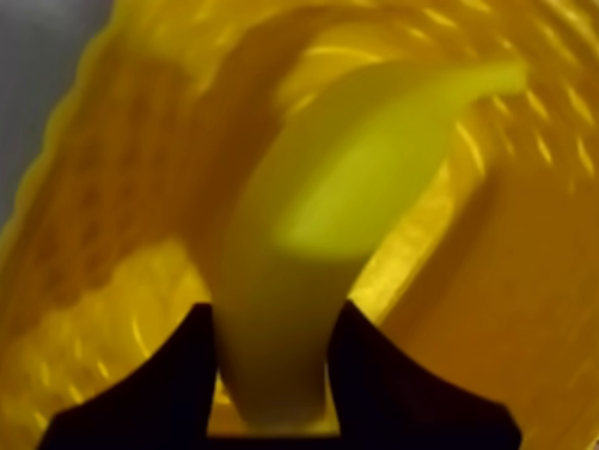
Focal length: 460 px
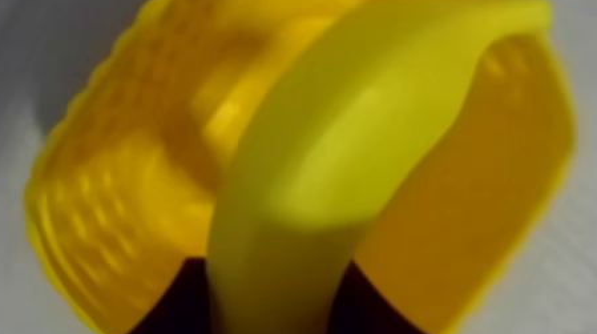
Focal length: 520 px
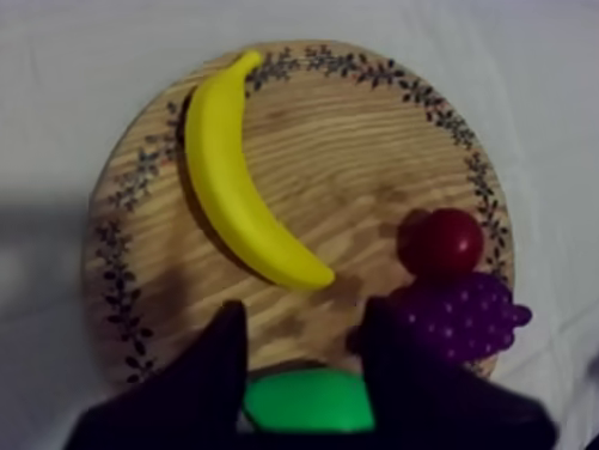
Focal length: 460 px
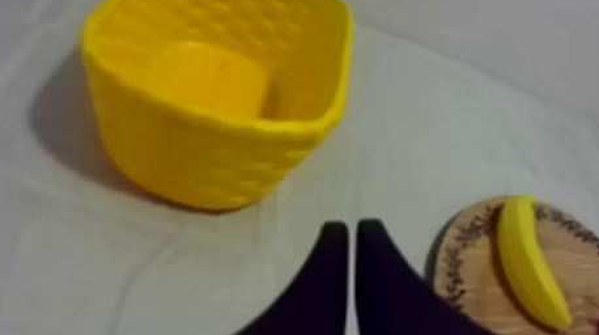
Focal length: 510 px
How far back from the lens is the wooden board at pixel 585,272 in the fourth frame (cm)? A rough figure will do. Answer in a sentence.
The z-distance from the camera to the wooden board at pixel 585,272 in the fourth frame is 50 centimetres.
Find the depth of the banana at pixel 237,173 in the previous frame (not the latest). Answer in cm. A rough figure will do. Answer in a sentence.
Seen from the camera, the banana at pixel 237,173 in the previous frame (not the latest) lies at a depth of 26 centimetres.
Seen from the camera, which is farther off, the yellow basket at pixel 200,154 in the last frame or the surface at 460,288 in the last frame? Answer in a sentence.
Between the yellow basket at pixel 200,154 in the last frame and the surface at 460,288 in the last frame, the one lying at greater depth is the surface at 460,288 in the last frame.
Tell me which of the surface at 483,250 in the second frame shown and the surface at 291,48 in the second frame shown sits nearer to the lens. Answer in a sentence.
Measured from the camera, the closer of the surface at 483,250 in the second frame shown and the surface at 291,48 in the second frame shown is the surface at 483,250 in the second frame shown.
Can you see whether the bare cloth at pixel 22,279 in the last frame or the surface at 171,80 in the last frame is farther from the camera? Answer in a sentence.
Of the bare cloth at pixel 22,279 in the last frame and the surface at 171,80 in the last frame, the one farther from the camera is the surface at 171,80 in the last frame.
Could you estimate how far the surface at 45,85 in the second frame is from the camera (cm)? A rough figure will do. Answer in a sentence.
The surface at 45,85 in the second frame has a depth from the camera of 29 centimetres.
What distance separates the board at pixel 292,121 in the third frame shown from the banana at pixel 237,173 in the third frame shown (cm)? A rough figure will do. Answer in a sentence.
The distance from the board at pixel 292,121 in the third frame shown to the banana at pixel 237,173 in the third frame shown is 7 centimetres.
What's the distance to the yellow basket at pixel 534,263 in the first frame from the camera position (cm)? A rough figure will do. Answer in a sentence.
In camera coordinates, the yellow basket at pixel 534,263 in the first frame has a depth of 18 centimetres.
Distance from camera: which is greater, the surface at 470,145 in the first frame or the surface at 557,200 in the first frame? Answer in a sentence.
Between the surface at 470,145 in the first frame and the surface at 557,200 in the first frame, the one lying at greater depth is the surface at 470,145 in the first frame.
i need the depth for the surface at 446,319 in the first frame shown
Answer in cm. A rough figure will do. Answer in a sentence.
As far as I can tell, the surface at 446,319 in the first frame shown is 21 centimetres from the camera.
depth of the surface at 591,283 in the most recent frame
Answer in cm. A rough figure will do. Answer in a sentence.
From the lens, the surface at 591,283 in the most recent frame is about 49 centimetres away.
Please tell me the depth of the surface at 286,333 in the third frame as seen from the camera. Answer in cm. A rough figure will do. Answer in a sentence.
Measured from the camera, the surface at 286,333 in the third frame is 30 centimetres away.
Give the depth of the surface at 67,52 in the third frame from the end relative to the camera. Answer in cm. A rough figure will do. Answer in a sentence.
The surface at 67,52 in the third frame from the end sits 29 centimetres from the camera.
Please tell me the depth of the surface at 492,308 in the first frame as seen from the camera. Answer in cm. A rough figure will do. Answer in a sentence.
The surface at 492,308 in the first frame appears at a camera distance of 19 centimetres.
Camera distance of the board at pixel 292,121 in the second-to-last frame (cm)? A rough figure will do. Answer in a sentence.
As far as I can tell, the board at pixel 292,121 in the second-to-last frame is 31 centimetres from the camera.
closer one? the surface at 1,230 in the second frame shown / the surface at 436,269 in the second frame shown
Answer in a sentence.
Of the surface at 1,230 in the second frame shown and the surface at 436,269 in the second frame shown, the lower depth value goes to the surface at 436,269 in the second frame shown.
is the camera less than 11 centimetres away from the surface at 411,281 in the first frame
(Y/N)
N
